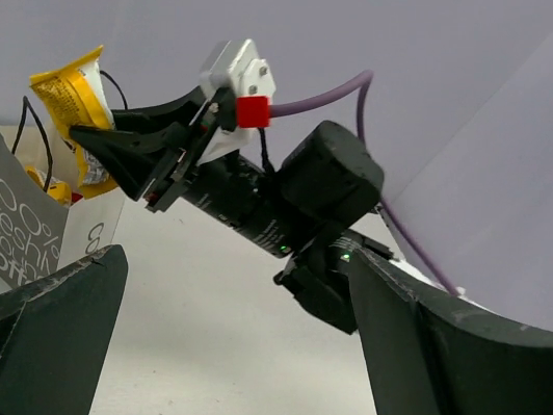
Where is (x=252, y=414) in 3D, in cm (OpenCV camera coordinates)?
(-3.4, 28.5, 55.6)

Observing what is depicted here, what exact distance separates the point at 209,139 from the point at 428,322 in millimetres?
223

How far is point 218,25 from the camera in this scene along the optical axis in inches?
27.13

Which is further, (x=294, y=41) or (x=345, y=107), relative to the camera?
(x=345, y=107)

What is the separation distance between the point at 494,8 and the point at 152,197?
0.802 m

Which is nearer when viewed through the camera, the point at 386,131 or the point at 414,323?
the point at 414,323

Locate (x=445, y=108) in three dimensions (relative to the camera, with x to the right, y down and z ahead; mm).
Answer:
(391, -229, 971)

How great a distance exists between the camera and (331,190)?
11.87 inches

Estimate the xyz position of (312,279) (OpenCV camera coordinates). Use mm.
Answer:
(28, 57, 326)

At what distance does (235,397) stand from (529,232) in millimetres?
688

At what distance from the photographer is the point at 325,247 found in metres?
0.332

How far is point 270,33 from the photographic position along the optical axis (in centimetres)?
72.6

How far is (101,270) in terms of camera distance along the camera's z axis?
0.406 feet

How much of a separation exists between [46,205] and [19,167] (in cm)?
4.7

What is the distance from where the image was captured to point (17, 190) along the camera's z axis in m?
0.410

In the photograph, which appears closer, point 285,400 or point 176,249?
point 285,400

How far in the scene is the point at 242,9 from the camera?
681 millimetres

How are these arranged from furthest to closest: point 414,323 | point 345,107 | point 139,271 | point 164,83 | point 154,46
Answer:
point 345,107 > point 164,83 > point 154,46 > point 139,271 > point 414,323

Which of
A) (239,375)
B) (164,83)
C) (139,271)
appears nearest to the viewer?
(239,375)

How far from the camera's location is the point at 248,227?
332 mm

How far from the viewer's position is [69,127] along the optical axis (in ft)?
1.055

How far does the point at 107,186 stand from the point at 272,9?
48.1cm

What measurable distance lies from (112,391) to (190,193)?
0.321m
